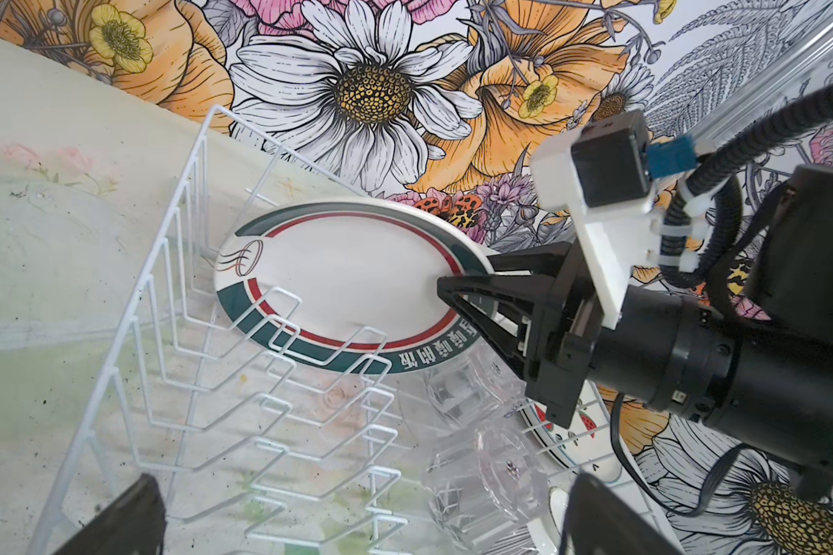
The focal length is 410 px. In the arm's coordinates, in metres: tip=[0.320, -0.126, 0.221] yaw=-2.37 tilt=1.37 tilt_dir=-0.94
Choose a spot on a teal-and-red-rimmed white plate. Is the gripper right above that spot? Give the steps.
Teal-and-red-rimmed white plate: pixel (342, 268)
Where the gripper would land: below the image
Error right in the image ≈ 0.036 m
Error up in the image ≈ 0.175 m
Image right, in the arm's axes = (cos(yaw), sin(yaw)) = (cos(-2.37), sin(-2.37)) = (-0.717, -0.697)
Image up, in the arm's axes = (-sin(yaw), cos(yaw)) = (0.697, -0.717)
Move = error right × image right + error up × image up = 0.036 × (-0.717, -0.697) + 0.175 × (0.697, -0.717) = (0.096, -0.151) m
Target = tip + move = (0.320, -0.126) + (0.096, -0.151) = (0.416, -0.277) m
Length of the move = √(0.096² + (-0.151)²) = 0.179 m
Lined up (within 0.02 m)? 0.179 ≥ 0.02, so no
